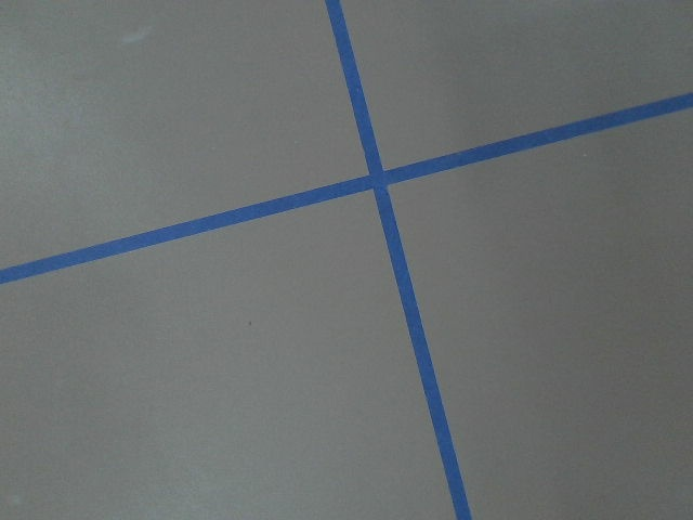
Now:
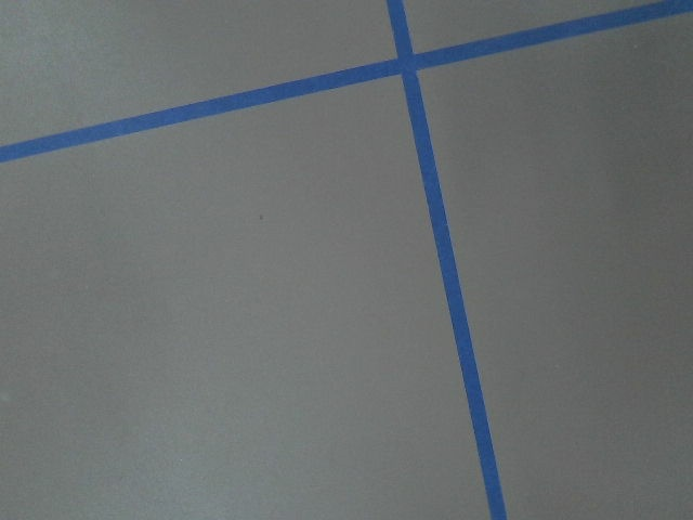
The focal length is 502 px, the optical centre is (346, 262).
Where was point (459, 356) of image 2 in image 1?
[440, 448]
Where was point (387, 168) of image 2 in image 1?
[364, 274]
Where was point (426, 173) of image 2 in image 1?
[400, 278]
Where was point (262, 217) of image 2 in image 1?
[251, 323]
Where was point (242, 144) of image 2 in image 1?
[230, 257]
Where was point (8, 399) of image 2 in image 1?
[19, 501]
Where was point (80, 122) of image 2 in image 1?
[83, 243]
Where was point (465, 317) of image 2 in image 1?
[443, 411]
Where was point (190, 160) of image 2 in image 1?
[183, 274]
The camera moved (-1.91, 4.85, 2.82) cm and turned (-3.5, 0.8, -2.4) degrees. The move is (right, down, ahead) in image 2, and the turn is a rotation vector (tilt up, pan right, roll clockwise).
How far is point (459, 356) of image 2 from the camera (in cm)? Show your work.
In image 1: (440, 448)
Lens distortion: small
With the camera's turn undone = (440, 448) rotated by (3.5, -0.8, 2.4) degrees = (424, 417)
Disparity in y = 417 - 356 = 61 px
Pixels from centre = 417 - 262 = 155 px
Depth = (focal length · move down - pixels from centre · move ahead) / disparity = (502 · 4.85 - 155 · 2.82) / 61 = (2434.7 - 437.1) / 61 = 1997.6 / 61 = 32.7 cm
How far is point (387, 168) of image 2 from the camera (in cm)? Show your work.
In image 1: (364, 274)
Lens distortion: small
With the camera's turn undone = (364, 274) rotated by (3.5, -0.8, 2.4) degrees = (357, 244)
Disparity in y = 244 - 168 = 76 px
Pixels from centre = 244 - 262 = -18 px
Depth = (focal length · move down - pixels from centre · move ahead) / disparity = (502 · 4.85 - (-18) · 2.82) / 76 = (2434.7 - (-50.76)) / 76 = 2485.46 / 76 = 32.7 cm
